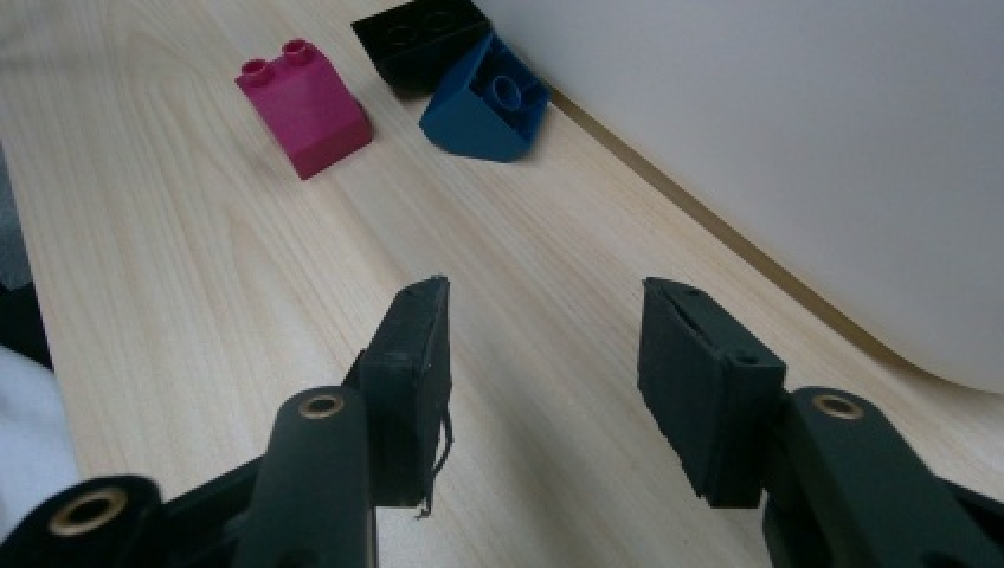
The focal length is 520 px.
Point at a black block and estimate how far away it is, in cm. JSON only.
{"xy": [422, 36], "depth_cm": 20.1}
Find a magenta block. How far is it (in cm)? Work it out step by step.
Position in the image: (301, 105)
Endpoints: (271, 126), (340, 80)
Apparent size = √((340 − 271)² + (126 − 80)²) = 83 px
Real size ≈ 3.0 cm
Depth = focal length × real size / apparent size = 520 × 3.0 / 83 = 18.8 cm
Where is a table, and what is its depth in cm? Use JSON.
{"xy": [178, 259], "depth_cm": 17.9}
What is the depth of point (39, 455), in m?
0.17
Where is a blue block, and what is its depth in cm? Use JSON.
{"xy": [488, 105], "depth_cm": 18.0}
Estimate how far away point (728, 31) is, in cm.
11.9
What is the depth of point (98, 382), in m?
0.16
